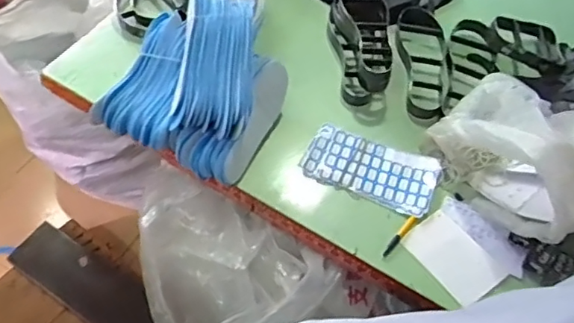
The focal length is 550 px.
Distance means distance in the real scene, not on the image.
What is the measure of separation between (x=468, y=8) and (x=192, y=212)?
0.970 m

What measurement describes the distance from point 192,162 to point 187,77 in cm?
14.8

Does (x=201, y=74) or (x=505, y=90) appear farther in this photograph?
(x=505, y=90)

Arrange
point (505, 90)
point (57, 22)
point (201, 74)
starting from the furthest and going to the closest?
point (57, 22) → point (505, 90) → point (201, 74)

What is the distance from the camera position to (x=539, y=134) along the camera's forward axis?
83.8 centimetres

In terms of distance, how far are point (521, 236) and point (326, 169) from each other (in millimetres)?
337

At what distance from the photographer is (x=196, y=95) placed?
3.039ft

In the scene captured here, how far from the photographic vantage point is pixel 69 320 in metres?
1.395

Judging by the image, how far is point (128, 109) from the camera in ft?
3.141

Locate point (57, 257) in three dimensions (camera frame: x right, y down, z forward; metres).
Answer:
(-0.648, 0.271, 1.507)

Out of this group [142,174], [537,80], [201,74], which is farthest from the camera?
[142,174]

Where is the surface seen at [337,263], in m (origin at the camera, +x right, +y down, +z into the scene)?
(0.086, 0.174, 0.934)

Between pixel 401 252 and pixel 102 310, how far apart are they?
0.860 metres

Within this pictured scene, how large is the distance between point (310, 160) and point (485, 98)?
1.132ft

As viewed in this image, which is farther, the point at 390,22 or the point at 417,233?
the point at 390,22

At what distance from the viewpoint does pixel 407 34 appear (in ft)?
3.993

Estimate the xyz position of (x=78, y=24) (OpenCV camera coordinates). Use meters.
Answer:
(-0.556, -0.364, 1.445)

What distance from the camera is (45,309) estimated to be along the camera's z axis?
1.412m

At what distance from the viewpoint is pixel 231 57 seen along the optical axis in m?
0.933

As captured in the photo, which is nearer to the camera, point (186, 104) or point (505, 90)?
point (186, 104)

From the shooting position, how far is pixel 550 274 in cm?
88.5

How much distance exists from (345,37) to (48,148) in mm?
901

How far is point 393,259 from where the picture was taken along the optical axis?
2.994 feet
